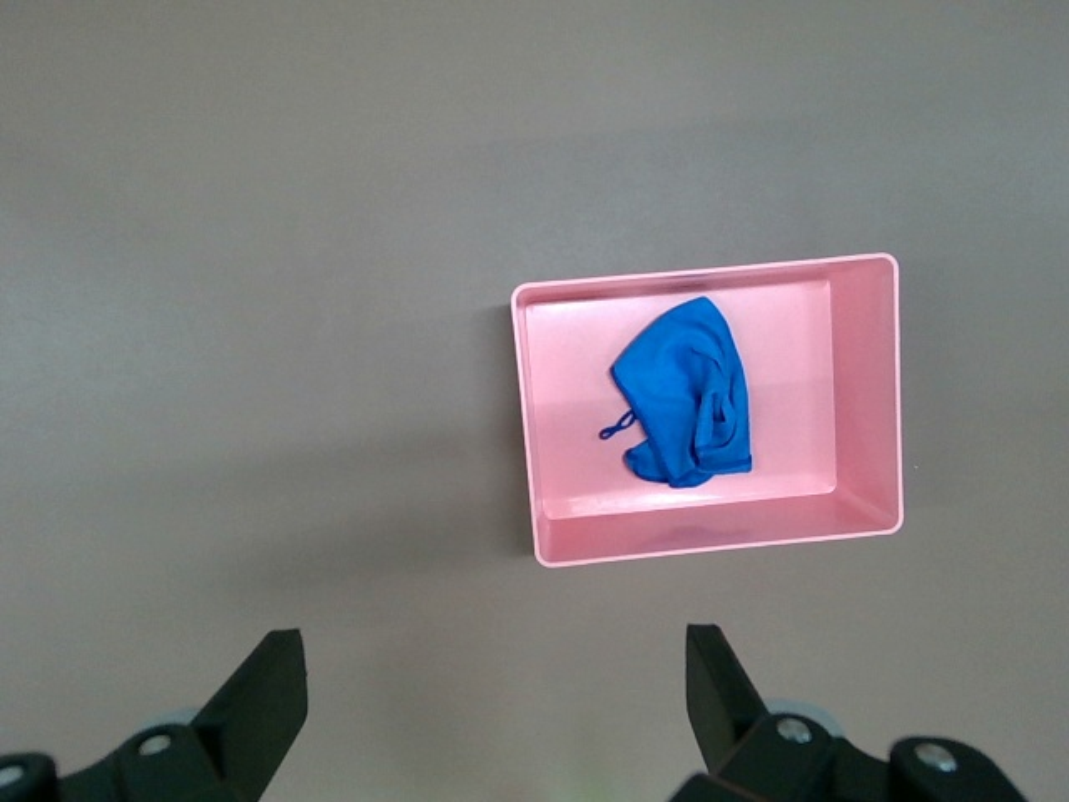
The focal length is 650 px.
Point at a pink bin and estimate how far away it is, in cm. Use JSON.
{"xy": [814, 324], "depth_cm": 63.7}
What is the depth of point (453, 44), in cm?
59.6
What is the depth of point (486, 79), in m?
0.60
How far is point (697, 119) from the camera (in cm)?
60.8
